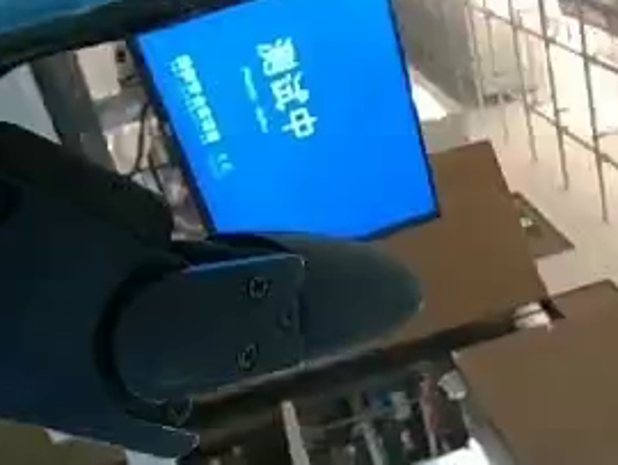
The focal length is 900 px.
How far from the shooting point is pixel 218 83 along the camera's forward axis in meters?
1.305

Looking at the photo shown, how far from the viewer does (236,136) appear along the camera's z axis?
4.425 ft

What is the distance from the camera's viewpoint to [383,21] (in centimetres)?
129.2

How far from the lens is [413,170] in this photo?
1.406 meters

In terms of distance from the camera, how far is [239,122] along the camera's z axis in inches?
52.72

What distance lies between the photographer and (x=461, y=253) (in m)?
4.058

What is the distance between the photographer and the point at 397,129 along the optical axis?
4.496 feet
